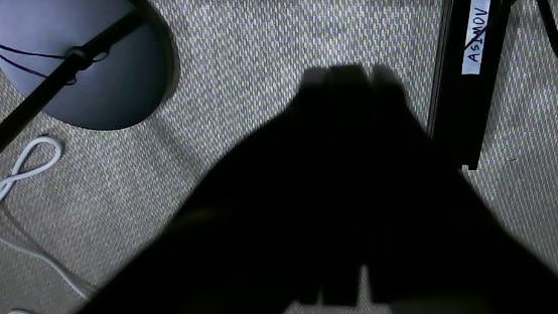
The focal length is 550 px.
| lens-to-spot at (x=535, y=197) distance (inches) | 15.1 |
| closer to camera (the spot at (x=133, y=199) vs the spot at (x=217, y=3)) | spot at (x=217, y=3) |
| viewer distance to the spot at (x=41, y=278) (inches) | 19.7 |
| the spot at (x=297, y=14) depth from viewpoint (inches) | 13.4 |
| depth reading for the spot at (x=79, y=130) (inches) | 17.2 |
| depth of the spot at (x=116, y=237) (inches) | 20.0 |
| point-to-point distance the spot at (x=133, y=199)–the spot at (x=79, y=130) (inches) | 2.9 |
